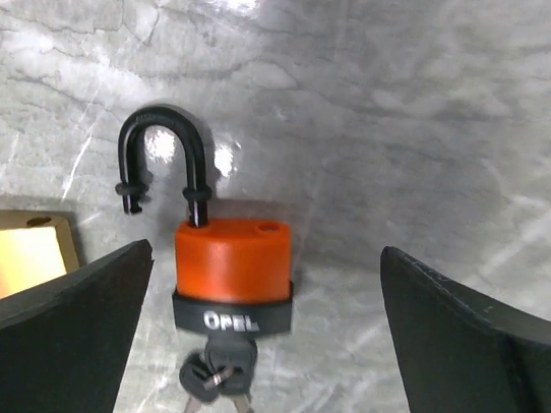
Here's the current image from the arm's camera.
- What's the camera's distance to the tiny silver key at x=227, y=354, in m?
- 0.165m.
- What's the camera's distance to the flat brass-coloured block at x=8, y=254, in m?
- 0.151m.
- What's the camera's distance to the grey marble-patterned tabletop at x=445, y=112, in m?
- 0.134m.
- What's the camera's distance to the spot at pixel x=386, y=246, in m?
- 0.147m.
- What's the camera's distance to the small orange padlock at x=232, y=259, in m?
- 0.140m.
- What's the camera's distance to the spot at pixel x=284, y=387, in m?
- 0.197m.
